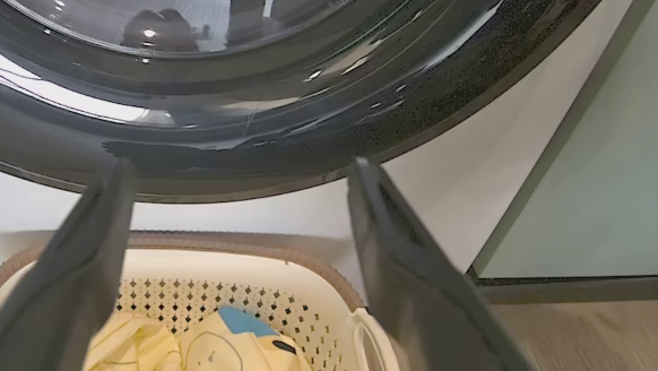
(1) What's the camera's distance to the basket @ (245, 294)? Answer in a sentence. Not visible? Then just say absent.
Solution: Looking through the camera, the basket @ (245, 294) is about 0.497 metres away.
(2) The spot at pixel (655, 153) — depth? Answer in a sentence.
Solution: Seen from the camera, the spot at pixel (655, 153) lies at a depth of 0.482 metres.
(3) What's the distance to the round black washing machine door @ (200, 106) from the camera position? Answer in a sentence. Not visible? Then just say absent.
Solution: The depth of the round black washing machine door @ (200, 106) is 0.329 metres.
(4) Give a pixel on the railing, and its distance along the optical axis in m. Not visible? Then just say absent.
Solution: absent
